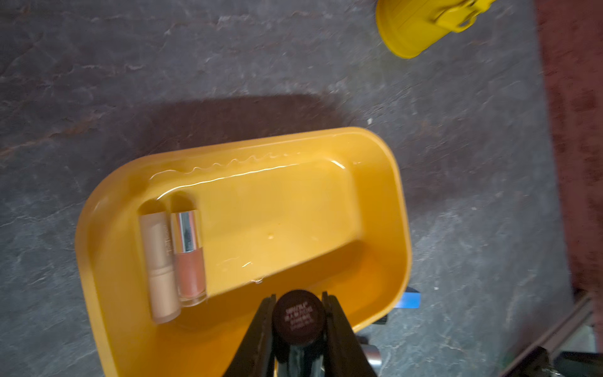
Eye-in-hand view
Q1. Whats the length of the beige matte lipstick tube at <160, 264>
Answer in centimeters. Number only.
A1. 8.4

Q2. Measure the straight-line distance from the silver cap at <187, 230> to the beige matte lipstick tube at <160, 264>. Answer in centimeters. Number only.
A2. 3.2

